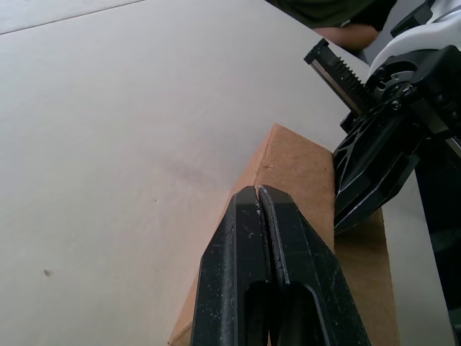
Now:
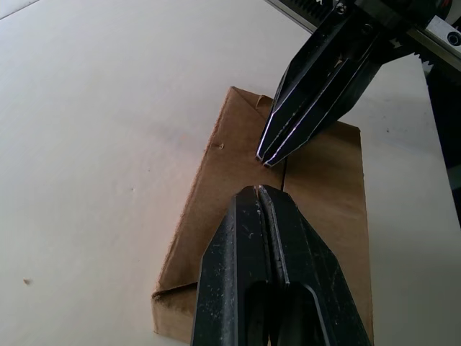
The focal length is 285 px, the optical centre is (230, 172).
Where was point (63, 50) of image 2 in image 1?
[105, 60]
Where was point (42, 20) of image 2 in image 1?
[89, 30]
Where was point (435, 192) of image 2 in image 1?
[426, 249]
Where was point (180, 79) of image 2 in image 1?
[209, 107]
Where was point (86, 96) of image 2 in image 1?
[124, 106]
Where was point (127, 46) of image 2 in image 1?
[164, 69]
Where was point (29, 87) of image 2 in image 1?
[71, 87]
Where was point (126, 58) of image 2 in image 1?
[162, 78]
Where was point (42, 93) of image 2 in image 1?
[83, 94]
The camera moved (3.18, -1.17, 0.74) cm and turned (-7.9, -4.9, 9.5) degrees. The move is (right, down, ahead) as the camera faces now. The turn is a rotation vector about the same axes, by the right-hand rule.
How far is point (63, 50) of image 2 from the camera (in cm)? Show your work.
Match in image 1: (105, 60)
Lens distortion: small
With the camera's turn undone = (105, 60) rotated by (7.9, 4.9, -9.5) degrees = (106, 39)
Parallax in x = 106 - 63 = 43 px
Pixels from centre = 106 - 230 = -124 px
Depth = (focal length * move right - pixels from centre * move ahead) / parallax = (285 * 3.18 - (-124) * 0.74) / 43 = (906.3 - (-91.76)) / 43 = 998.06 / 43 = 23.2 cm
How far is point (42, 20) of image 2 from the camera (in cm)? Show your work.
Match in image 1: (89, 30)
Lens distortion: small
With the camera's turn undone = (89, 30) rotated by (7.9, 4.9, -9.5) degrees = (84, 10)
Parallax in x = 84 - 42 = 42 px
Pixels from centre = 84 - 230 = -146 px
Depth = (focal length * move right - pixels from centre * move ahead) / parallax = (285 * 3.18 - (-146) * 0.74) / 42 = (906.3 - (-108.04)) / 42 = 1014.34 / 42 = 24.2 cm
